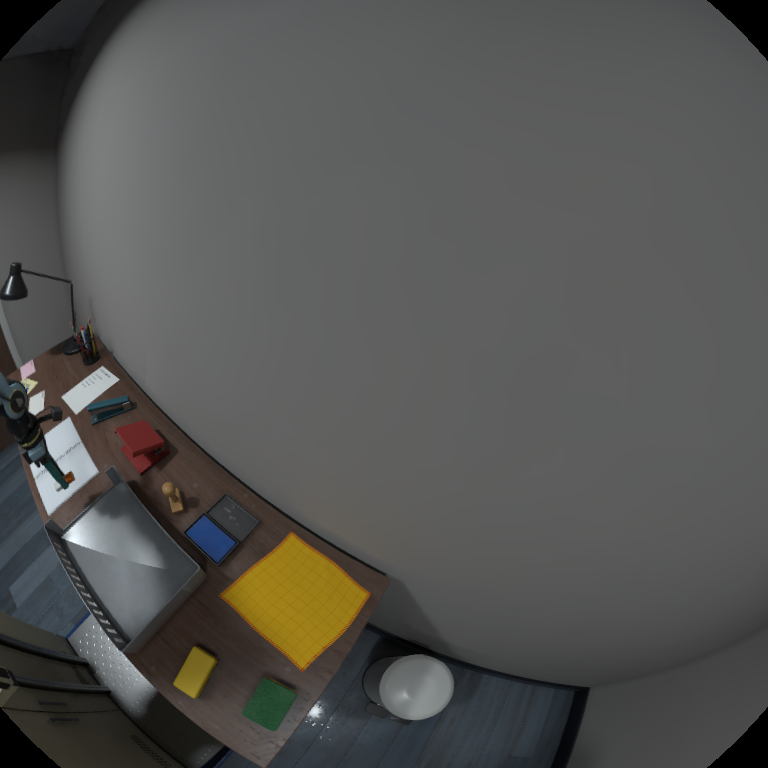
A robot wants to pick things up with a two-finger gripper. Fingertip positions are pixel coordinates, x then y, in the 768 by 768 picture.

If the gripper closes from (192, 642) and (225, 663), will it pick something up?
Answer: No

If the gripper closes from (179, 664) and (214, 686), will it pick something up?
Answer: Yes

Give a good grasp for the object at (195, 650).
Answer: [[182, 662], [214, 683]]

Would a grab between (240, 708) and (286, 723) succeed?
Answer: Yes

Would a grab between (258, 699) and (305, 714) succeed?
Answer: No

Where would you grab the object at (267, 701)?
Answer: [[249, 690], [293, 713]]

